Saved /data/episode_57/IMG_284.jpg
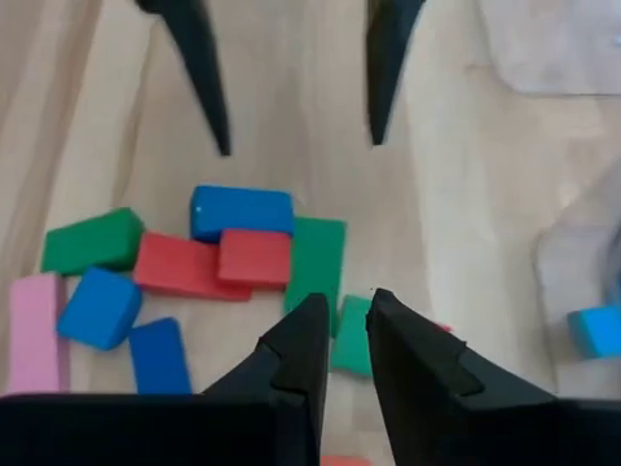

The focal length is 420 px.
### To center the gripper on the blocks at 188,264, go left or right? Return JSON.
{"value": "left"}

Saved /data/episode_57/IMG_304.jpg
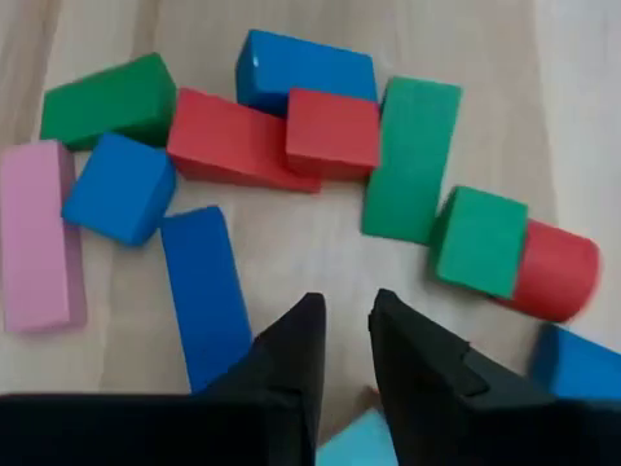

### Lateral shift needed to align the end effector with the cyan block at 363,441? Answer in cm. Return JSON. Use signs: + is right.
{"right_cm": 0.7}

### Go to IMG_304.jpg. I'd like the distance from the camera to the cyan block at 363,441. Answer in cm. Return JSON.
{"value_cm": 14.4}

